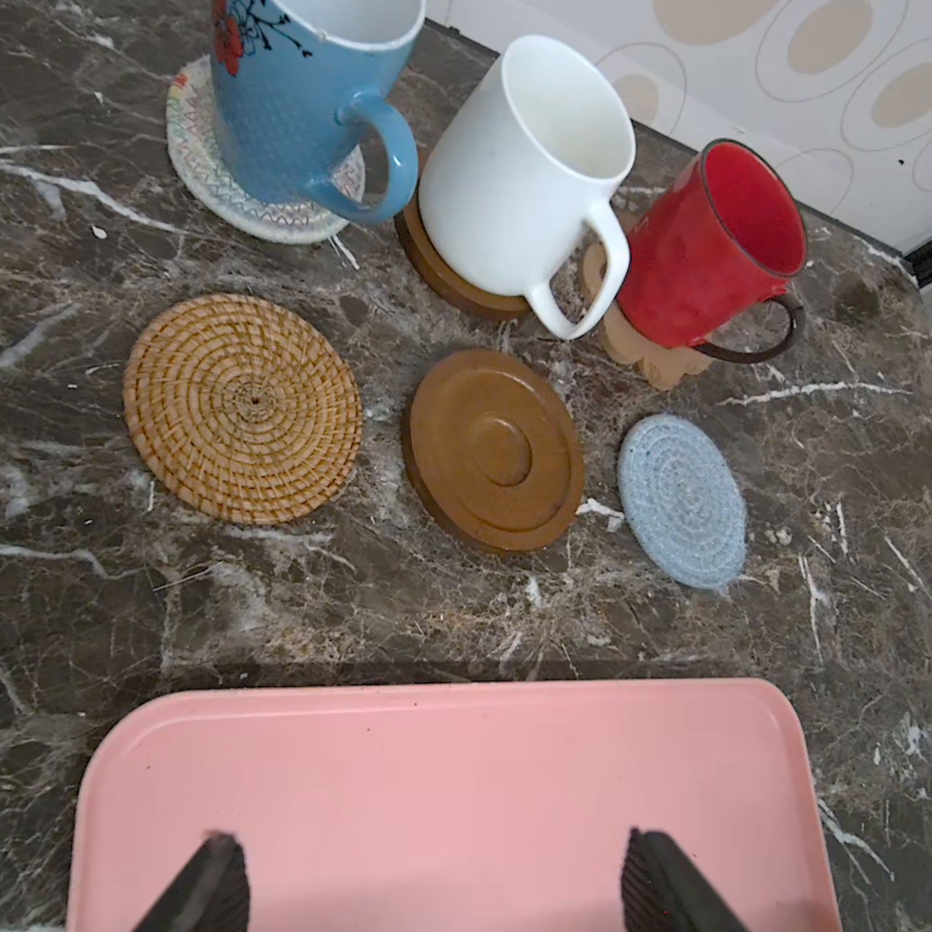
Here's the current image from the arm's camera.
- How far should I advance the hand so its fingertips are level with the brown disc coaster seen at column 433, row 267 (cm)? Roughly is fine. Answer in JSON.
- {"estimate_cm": 32}
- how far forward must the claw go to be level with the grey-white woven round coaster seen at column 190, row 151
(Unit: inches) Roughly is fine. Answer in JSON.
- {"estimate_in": 12}
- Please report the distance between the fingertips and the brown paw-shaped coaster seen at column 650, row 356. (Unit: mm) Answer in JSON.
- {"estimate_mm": 394}
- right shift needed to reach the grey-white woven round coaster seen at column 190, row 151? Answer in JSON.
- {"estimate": false}
